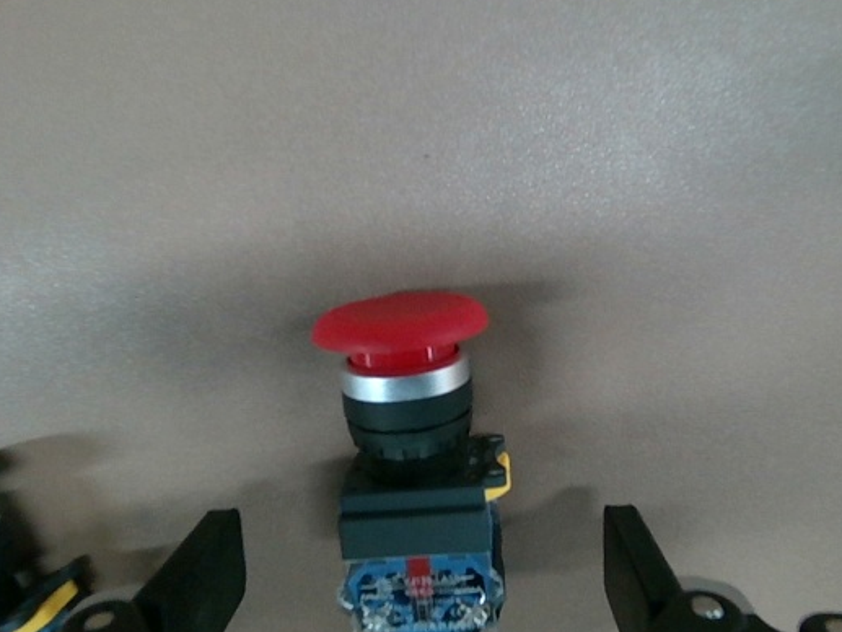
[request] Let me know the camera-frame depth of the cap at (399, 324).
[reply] 140 millimetres.
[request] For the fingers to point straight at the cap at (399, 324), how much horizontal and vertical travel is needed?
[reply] 4 millimetres left; 55 millimetres up.
